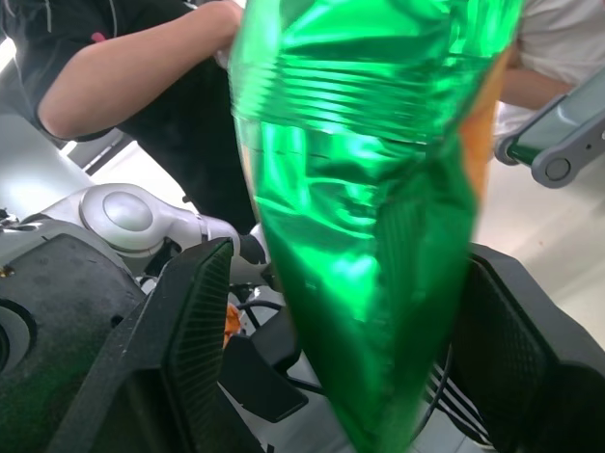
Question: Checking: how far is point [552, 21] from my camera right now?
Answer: 26.8 inches

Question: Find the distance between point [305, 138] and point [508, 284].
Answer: 1.9 inches

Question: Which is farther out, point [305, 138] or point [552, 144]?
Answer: point [552, 144]

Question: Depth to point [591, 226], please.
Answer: 13.1 inches

